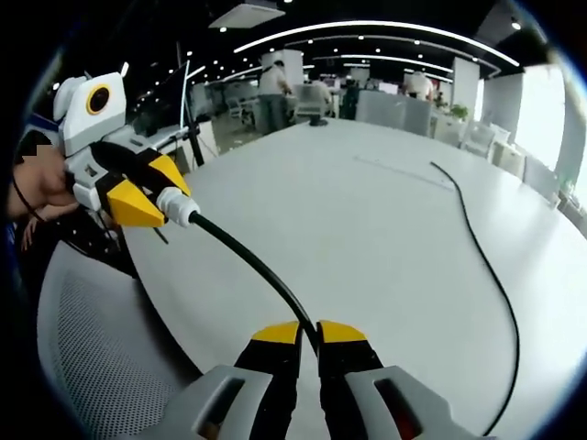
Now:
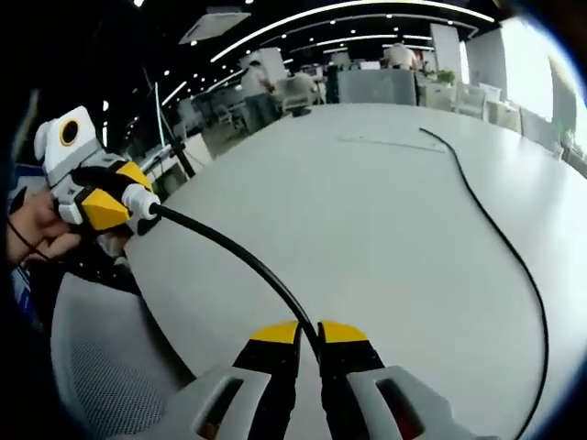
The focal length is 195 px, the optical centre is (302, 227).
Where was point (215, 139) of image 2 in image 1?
[219, 129]
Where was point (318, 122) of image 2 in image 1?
[333, 136]
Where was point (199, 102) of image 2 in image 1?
[213, 89]
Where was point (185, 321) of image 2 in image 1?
[190, 314]
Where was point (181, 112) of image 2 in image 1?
[193, 96]
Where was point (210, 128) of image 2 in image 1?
[217, 118]
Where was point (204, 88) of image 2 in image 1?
[221, 77]
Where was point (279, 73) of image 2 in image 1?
[296, 77]
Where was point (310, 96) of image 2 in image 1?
[323, 107]
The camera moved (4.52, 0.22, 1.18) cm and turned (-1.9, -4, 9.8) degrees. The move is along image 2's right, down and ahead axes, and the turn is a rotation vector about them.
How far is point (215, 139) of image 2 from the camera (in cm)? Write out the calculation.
In image 1: (219, 129)
Lens distortion: too large to triangulate
Depth by eye ≈ 392.5 cm
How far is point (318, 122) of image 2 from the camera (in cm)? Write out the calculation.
In image 1: (333, 136)
Lens distortion: too large to triangulate
Depth by eye ≈ 68.5 cm
